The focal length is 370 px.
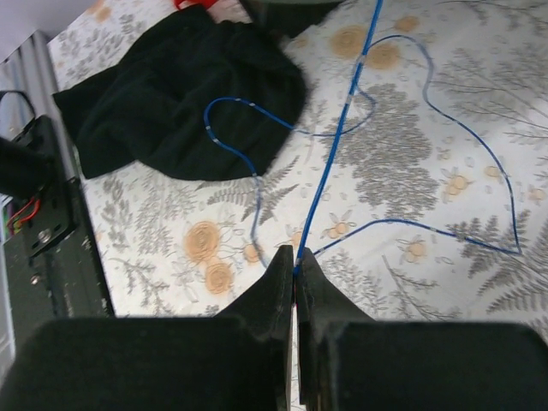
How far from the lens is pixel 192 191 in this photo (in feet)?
1.240

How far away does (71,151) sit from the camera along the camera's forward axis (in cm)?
49.0

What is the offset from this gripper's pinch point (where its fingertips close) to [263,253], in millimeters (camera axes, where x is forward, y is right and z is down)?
(172, -18, 22)

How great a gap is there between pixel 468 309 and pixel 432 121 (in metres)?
0.149

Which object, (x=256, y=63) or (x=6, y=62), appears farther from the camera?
(x=6, y=62)

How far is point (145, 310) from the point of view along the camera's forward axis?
355 mm

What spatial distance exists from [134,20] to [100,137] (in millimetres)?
235

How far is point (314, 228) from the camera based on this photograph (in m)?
0.308

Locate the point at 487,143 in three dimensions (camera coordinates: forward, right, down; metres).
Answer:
(0.270, 0.162, -0.047)

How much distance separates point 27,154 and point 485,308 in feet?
1.621

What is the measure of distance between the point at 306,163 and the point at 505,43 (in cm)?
19.0

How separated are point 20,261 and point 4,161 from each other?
4.62 inches

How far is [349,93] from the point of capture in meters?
0.334

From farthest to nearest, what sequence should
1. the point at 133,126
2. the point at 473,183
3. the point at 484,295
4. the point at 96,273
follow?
1. the point at 96,273
2. the point at 133,126
3. the point at 473,183
4. the point at 484,295

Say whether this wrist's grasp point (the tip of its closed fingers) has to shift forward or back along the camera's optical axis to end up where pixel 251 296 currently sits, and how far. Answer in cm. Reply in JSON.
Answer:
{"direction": "back", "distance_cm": 5.6}

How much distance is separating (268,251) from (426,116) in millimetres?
174

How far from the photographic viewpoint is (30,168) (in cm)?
44.7

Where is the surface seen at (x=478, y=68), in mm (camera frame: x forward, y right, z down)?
(292, 167, -112)

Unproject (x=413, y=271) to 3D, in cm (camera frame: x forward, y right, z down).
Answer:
(26.4, 10.3, 4.8)

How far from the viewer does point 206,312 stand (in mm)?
327

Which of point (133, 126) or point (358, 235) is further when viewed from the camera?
point (133, 126)

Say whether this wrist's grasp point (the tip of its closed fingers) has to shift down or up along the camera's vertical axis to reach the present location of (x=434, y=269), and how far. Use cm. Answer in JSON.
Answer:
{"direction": "down", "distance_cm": 2.6}

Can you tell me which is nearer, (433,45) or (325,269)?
(325,269)

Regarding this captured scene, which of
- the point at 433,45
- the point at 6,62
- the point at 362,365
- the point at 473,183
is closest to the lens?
the point at 362,365

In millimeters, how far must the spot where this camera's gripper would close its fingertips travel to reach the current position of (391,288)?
147

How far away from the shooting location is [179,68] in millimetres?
411

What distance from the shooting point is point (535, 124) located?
260 millimetres
